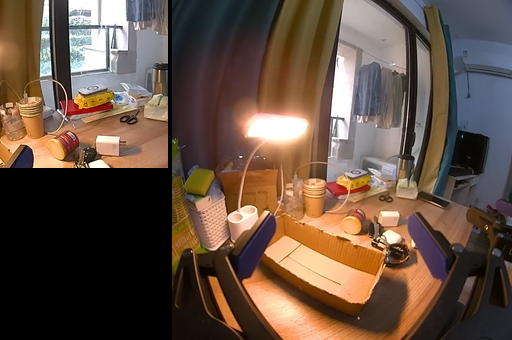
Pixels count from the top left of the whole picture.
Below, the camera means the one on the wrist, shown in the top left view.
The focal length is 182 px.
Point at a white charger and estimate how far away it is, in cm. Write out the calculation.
Location: (109, 145)
Edges: (95, 145), (119, 146)
Span in the image = √((119 − 95)² + (146 − 145)²) = 24 px
Physical span ≈ 5.9 cm
Depth = focal length × physical span / span in the image = 182 × 5.9 / 24 = 44.7 cm
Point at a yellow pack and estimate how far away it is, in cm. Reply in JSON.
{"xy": [93, 102], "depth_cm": 63.0}
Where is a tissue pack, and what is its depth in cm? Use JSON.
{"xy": [159, 108], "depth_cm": 57.5}
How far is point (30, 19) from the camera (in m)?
0.548
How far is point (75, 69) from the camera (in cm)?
238.1
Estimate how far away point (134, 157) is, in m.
0.421
